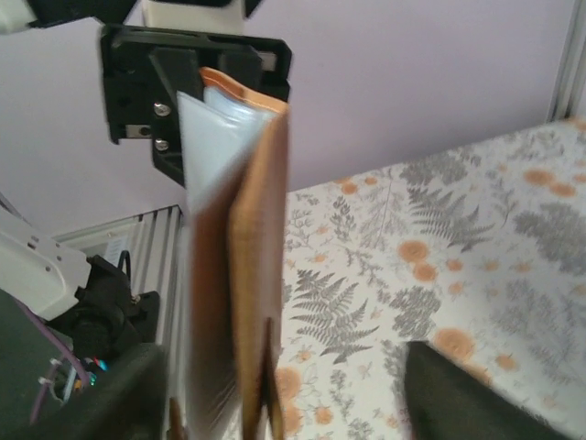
Let me know the depth of the spot at pixel <95, 404>. Reply in plain English. -> The distance from the camera to the spot at pixel <95, 404> is 2.5 inches.
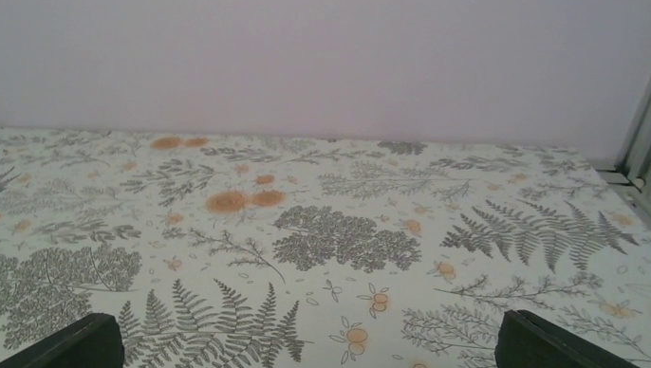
Let me know the depth of the spot at pixel <120, 155>. Reply in plain English. -> The distance from the camera to the spot at pixel <120, 155> is 19.4 inches.
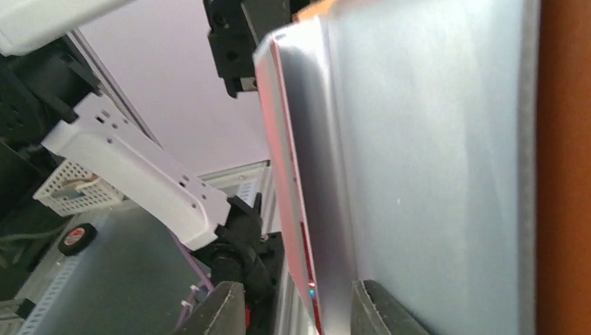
Let me know the depth of the spot at pixel <245, 80>. Reply in plain English. -> The distance from the camera to the spot at pixel <245, 80> is 8.3 inches.
